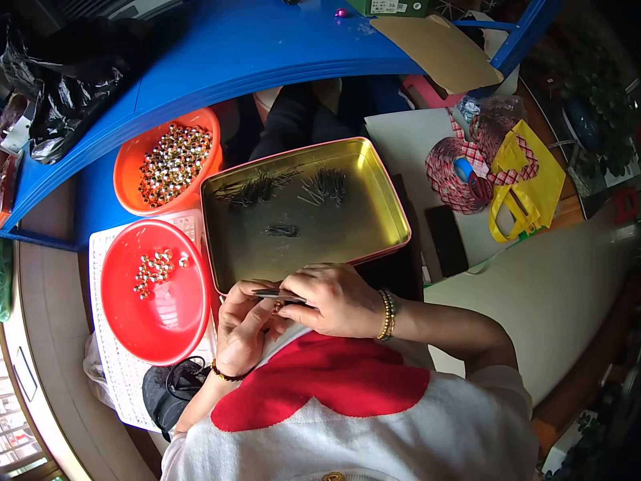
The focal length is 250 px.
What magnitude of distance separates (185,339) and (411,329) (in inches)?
19.63

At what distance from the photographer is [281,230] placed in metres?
0.391

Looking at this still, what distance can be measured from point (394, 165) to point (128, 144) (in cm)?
78.5

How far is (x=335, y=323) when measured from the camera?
0.235 meters

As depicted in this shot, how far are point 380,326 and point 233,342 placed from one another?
0.155 meters

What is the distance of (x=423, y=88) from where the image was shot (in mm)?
1043

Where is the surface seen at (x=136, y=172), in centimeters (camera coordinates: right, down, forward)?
(-57.0, -21.5, 58.8)

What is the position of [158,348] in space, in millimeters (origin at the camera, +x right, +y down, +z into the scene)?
(-356, 242, 423)

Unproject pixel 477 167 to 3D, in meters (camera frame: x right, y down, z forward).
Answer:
(0.402, -0.182, 0.513)

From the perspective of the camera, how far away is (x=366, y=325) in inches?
9.25

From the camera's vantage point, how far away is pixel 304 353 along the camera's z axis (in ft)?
0.816

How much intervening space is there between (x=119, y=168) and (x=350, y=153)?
648 mm

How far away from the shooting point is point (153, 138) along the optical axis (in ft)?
2.072

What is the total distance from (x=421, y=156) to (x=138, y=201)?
79.0cm

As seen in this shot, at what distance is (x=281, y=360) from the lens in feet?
0.820

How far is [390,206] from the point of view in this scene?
40.9cm

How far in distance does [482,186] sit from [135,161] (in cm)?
99.6

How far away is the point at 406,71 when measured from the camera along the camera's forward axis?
1.425 feet
